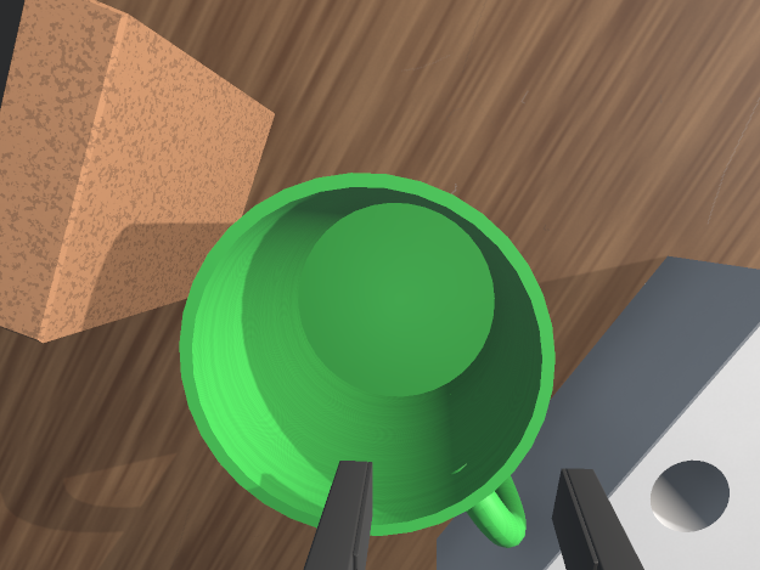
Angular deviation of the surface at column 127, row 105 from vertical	0 degrees
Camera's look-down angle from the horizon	81 degrees
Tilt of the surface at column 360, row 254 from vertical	90 degrees
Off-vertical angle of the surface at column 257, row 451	0 degrees
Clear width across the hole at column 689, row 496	0.9 in
